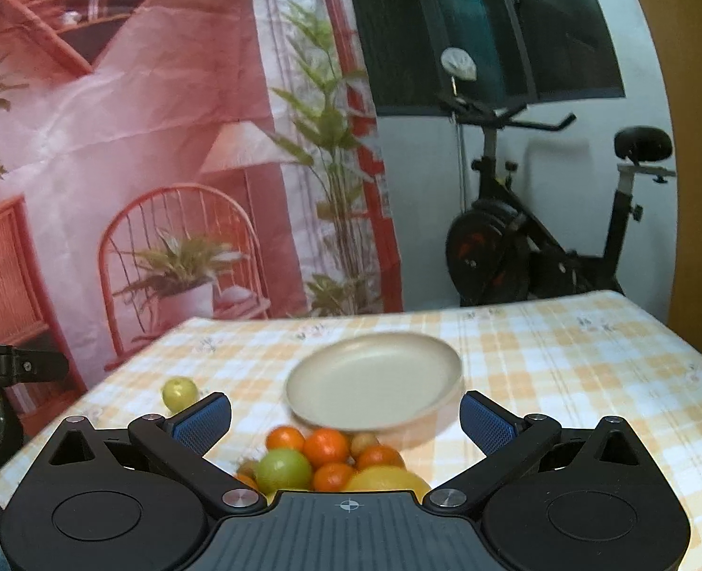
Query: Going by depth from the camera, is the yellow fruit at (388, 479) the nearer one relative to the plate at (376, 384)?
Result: yes
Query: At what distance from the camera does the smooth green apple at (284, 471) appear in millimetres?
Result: 233
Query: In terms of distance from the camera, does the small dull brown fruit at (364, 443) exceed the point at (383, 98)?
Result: no
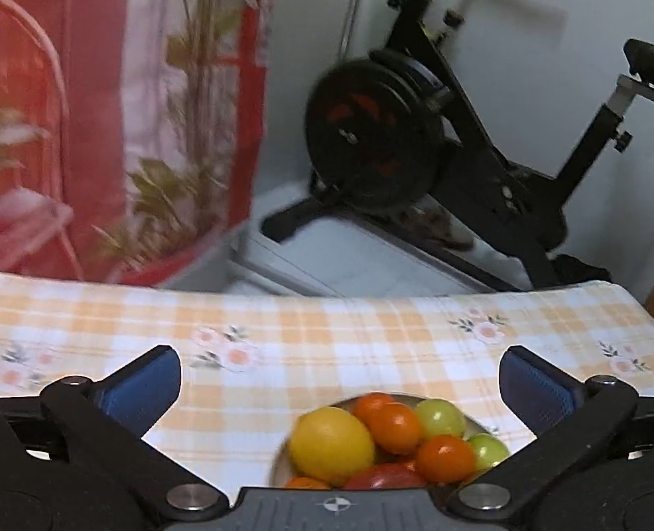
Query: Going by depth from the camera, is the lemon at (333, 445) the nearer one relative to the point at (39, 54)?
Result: yes
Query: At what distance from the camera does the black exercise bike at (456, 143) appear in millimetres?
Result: 1284
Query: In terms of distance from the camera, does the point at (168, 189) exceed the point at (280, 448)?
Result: yes
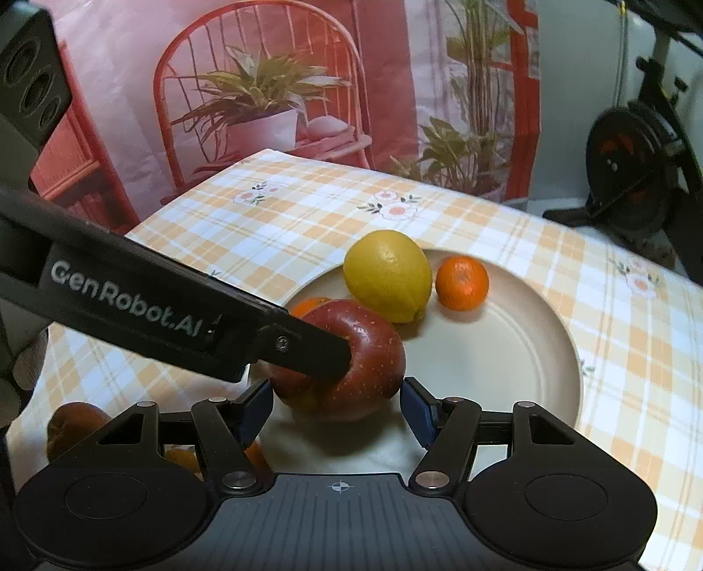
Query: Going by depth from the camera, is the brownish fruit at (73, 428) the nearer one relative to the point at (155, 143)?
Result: yes
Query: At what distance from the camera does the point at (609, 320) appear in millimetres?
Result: 192
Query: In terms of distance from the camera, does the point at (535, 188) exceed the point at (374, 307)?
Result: yes
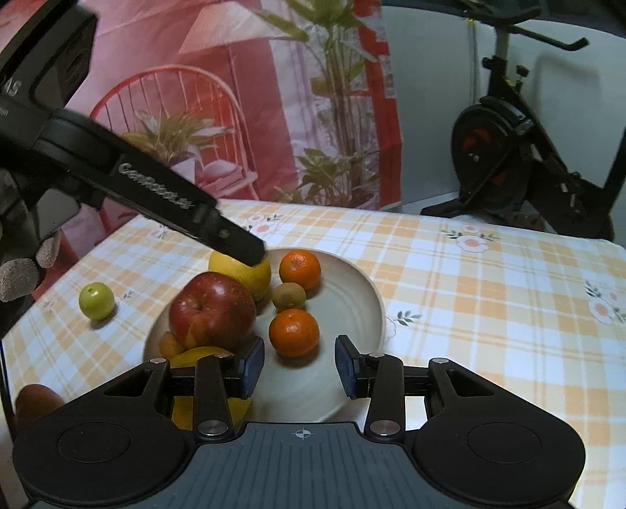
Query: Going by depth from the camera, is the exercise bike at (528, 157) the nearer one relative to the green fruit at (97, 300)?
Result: no
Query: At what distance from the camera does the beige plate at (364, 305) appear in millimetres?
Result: 229
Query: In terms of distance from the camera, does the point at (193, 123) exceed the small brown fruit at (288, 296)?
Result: yes
